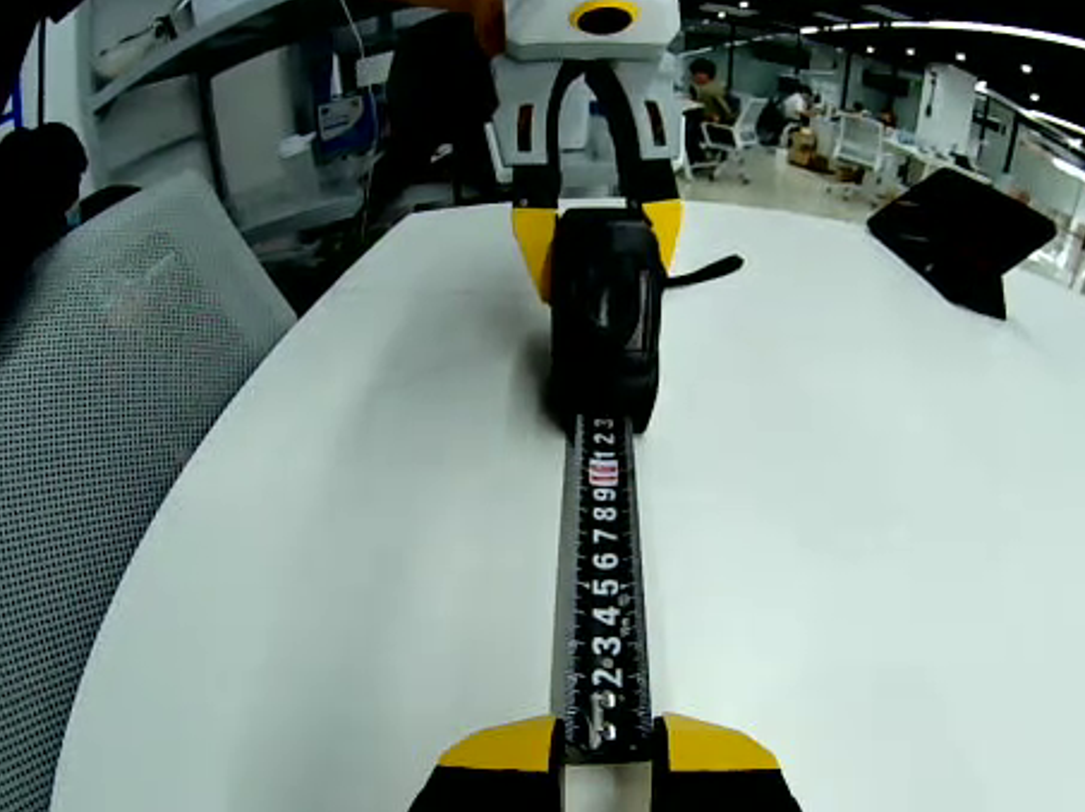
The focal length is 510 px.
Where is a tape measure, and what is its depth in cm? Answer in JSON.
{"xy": [607, 719], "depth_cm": 12.0}
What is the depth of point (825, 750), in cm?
12.6
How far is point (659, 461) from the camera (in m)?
0.213
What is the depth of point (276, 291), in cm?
31.5
